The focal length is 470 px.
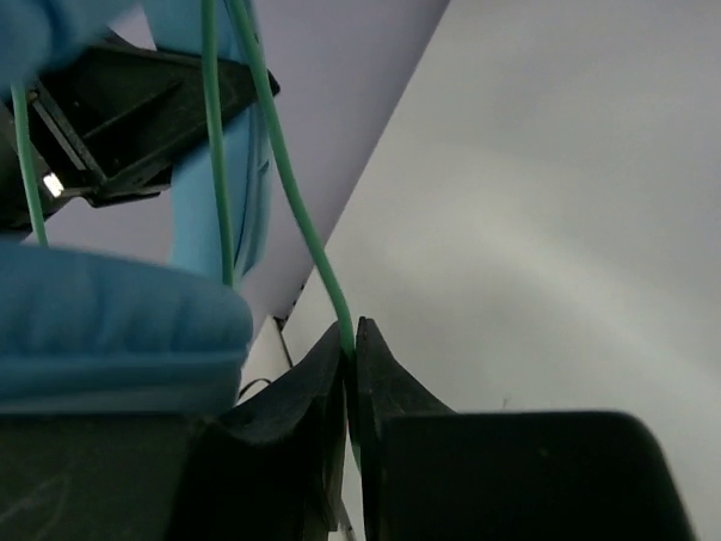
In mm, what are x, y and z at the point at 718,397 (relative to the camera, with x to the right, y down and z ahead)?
(167, 59, 215)

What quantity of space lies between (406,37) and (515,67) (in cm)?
28.9

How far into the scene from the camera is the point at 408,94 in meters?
0.637

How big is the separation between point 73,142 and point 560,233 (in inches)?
11.61

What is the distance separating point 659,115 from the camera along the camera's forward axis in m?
0.293

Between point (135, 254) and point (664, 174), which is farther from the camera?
point (135, 254)

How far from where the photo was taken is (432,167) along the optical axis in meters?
0.514

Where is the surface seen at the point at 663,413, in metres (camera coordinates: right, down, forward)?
(0.152, 0.072, 0.232)

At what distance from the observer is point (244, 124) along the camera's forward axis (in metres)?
0.206

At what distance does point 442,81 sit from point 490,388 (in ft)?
1.279

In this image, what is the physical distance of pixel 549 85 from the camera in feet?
1.297

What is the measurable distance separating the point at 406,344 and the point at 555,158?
0.207 m

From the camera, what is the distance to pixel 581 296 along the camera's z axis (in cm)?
29.7

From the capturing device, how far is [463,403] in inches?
13.91

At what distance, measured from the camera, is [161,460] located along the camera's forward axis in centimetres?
3.2

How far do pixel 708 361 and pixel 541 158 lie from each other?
202 mm

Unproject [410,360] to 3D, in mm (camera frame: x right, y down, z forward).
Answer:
(45, 82, 430)

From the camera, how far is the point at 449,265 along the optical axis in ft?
1.403

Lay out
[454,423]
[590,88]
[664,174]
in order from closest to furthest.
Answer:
[454,423] < [664,174] < [590,88]

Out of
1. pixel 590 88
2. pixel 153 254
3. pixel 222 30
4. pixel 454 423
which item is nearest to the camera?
pixel 454 423

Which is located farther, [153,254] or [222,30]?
[153,254]

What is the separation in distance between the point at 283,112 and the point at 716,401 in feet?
2.014
